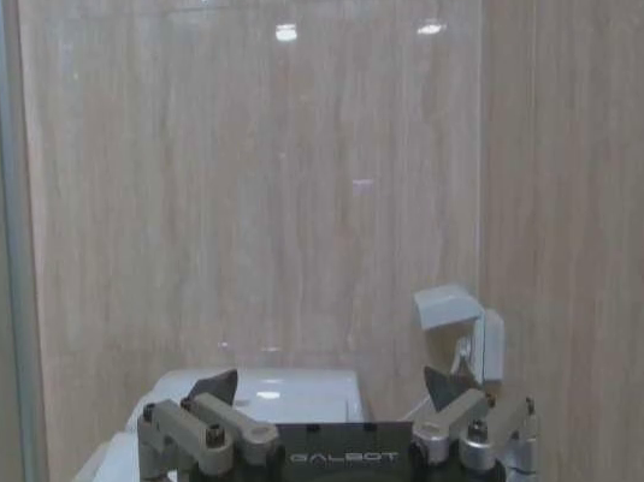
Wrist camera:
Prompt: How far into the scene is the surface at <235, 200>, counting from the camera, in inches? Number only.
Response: 35.2

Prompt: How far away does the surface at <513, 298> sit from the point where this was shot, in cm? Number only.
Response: 69.0

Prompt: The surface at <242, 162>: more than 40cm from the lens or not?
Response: yes

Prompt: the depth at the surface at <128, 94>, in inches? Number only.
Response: 35.8

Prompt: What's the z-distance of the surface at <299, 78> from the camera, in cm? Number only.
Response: 88.0

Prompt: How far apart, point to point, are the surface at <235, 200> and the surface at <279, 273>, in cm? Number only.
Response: 16.2

